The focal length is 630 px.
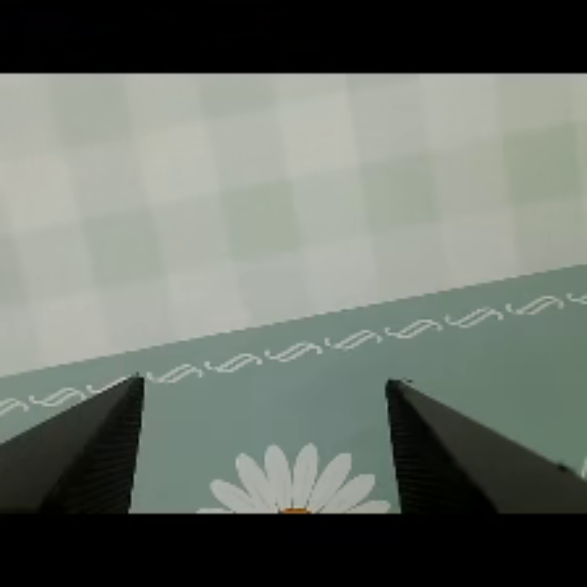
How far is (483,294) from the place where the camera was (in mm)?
351

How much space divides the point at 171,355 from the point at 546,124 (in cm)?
23.9

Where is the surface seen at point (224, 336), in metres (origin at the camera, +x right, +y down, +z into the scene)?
(-0.028, 0.019, 0.355)

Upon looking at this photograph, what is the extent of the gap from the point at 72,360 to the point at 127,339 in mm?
34

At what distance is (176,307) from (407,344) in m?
0.131

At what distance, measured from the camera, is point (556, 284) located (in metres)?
0.351

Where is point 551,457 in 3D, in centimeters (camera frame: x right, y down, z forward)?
(16.3, 9.0, 36.9)

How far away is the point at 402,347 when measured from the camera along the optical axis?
356 mm

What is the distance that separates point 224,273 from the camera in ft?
1.144

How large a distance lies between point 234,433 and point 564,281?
20.5cm

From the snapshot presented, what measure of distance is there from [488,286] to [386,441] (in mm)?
106

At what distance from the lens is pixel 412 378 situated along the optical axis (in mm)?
359

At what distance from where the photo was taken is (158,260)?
34.8cm

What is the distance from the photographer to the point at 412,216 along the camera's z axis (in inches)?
13.48

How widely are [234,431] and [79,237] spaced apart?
0.140 meters

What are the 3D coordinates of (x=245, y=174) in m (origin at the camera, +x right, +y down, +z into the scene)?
(-0.015, -0.070, 0.339)

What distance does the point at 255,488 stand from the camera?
0.371 m

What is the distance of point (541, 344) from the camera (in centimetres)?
35.7
